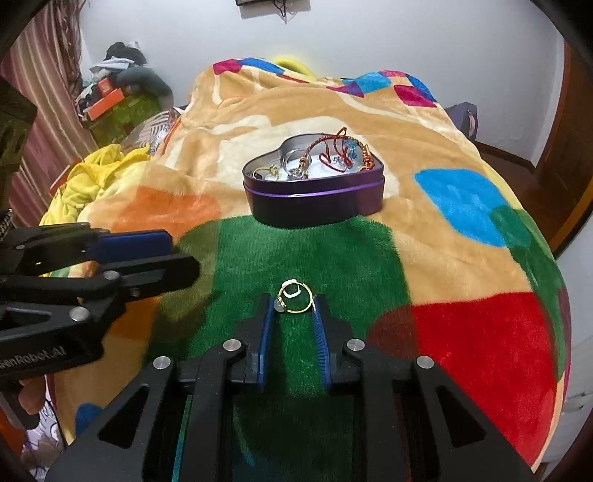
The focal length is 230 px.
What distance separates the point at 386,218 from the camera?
0.150 meters

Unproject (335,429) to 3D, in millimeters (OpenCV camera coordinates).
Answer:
(21, 82, 76)

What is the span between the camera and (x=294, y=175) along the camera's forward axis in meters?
0.162

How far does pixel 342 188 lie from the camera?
5.45 inches

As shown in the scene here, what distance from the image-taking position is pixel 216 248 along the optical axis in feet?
0.517

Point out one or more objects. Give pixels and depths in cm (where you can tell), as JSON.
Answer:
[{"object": "purple heart-shaped tin", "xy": [315, 198], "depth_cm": 14.0}, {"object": "gold ring", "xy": [295, 296]}]

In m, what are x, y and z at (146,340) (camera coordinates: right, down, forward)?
(-0.083, 0.056, 0.107)

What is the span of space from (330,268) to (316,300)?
0.027 metres

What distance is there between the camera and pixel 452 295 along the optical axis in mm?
100

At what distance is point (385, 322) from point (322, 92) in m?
0.336

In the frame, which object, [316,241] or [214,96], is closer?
[316,241]

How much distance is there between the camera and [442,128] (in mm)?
405

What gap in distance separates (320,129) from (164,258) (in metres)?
0.234

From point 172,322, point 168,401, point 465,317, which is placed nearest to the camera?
point 168,401

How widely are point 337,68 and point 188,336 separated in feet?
4.950

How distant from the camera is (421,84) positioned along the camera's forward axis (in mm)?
492

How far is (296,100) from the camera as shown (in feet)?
0.941

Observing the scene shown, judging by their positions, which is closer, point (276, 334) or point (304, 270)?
point (276, 334)
